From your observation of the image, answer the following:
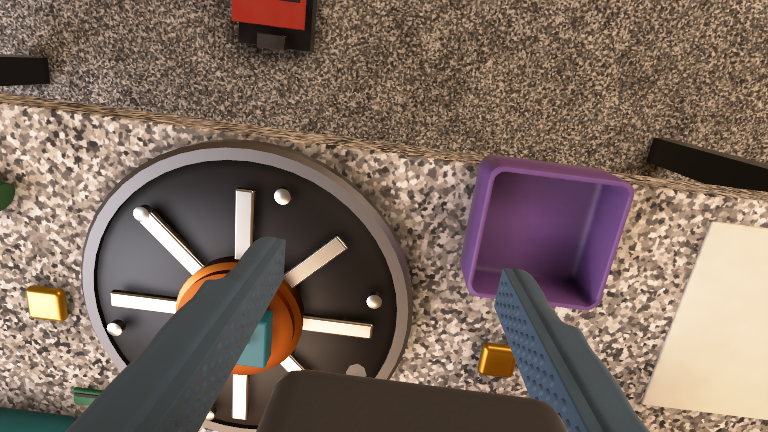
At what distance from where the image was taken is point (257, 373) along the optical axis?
380mm

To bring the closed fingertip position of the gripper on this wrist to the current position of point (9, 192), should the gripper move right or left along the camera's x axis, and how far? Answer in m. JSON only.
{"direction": "left", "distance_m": 0.304}

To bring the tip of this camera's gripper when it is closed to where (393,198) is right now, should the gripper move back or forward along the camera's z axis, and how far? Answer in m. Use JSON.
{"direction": "forward", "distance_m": 0.185}

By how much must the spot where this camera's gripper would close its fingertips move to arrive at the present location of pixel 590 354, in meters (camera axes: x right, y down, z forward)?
(0.051, 0.015, -0.052)

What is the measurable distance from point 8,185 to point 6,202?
0.050 ft

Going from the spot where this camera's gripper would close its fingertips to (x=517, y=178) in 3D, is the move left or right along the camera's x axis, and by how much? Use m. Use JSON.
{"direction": "right", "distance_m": 0.100}

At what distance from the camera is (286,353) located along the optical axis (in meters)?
0.355

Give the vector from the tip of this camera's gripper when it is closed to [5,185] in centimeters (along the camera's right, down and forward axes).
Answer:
(-30.1, -4.6, 18.0)

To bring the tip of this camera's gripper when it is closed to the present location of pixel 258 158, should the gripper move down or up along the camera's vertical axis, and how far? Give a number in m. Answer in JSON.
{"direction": "up", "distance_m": 0.064}

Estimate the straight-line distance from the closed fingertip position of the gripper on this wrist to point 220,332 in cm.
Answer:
7.5

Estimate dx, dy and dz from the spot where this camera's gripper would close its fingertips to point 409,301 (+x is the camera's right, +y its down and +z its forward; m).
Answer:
(0.018, 0.048, 0.191)

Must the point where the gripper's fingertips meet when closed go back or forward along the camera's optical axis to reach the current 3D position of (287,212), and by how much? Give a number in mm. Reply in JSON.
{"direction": "forward", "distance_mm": 167}

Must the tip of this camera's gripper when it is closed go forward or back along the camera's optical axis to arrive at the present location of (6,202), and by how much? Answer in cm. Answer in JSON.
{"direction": "forward", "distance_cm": 18.8}

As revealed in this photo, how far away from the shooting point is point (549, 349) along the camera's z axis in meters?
0.116

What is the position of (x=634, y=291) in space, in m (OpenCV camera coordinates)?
(0.211, 0.064, 0.371)

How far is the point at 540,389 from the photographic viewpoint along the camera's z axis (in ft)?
0.376

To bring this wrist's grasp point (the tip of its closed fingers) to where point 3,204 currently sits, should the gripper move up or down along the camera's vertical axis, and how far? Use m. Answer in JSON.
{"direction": "up", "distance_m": 0.031}

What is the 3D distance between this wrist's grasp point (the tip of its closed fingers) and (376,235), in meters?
0.172
